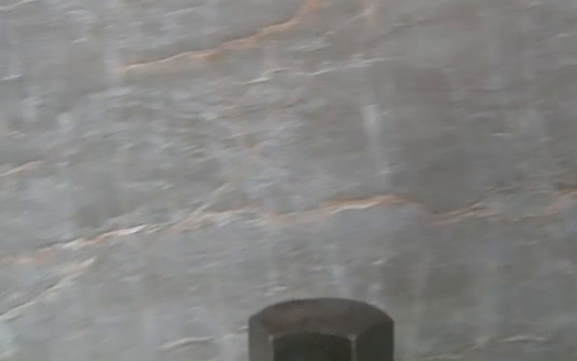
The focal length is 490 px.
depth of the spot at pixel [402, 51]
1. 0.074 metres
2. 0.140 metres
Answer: 2
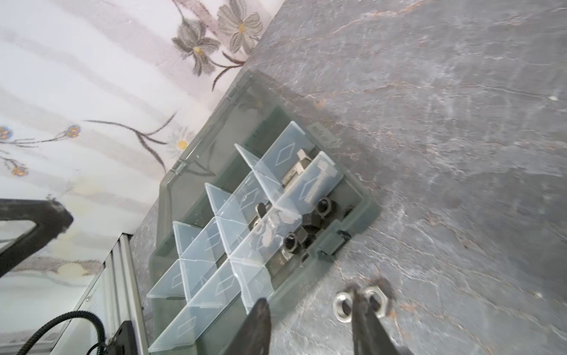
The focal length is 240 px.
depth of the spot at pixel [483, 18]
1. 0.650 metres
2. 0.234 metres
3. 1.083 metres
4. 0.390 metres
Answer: 2
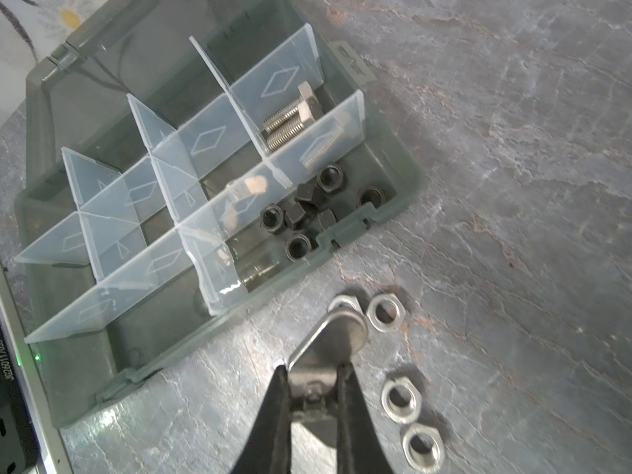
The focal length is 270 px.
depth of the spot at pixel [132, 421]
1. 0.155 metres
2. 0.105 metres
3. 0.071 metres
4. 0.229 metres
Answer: 4
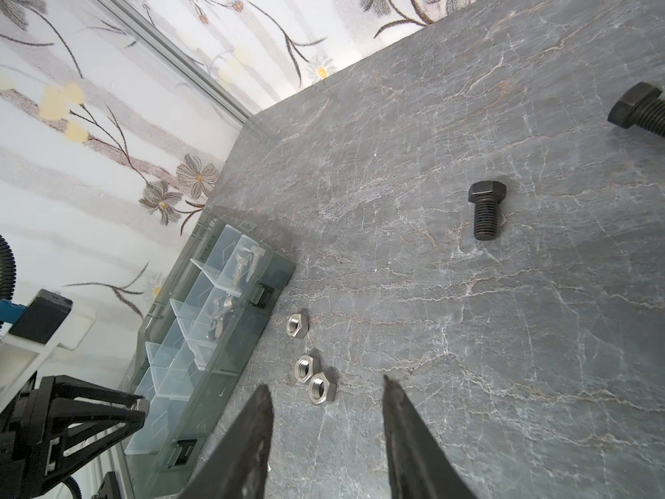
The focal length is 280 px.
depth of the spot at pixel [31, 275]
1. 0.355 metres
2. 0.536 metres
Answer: 2
